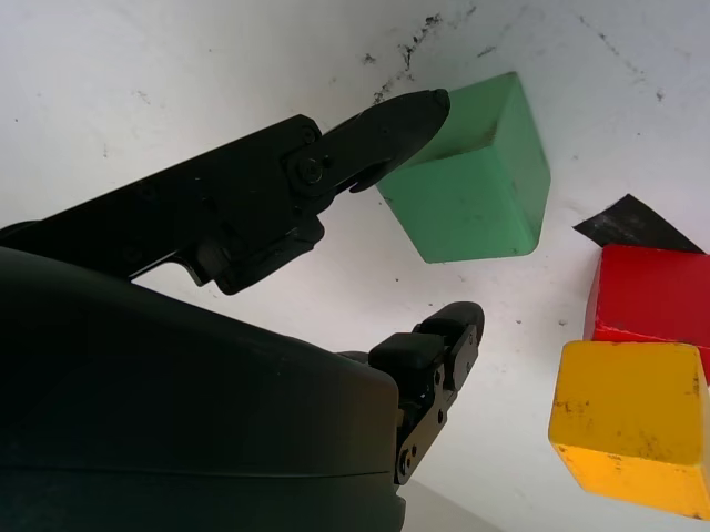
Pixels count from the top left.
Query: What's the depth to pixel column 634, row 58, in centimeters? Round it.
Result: Depth: 14 cm.
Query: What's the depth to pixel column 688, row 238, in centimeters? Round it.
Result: Depth: 18 cm.
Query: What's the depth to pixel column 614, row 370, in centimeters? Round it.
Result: Depth: 17 cm.
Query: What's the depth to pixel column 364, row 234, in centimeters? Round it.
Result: Depth: 27 cm.
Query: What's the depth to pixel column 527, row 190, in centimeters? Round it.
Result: Depth: 15 cm.
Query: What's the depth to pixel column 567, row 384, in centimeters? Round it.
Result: Depth: 17 cm.
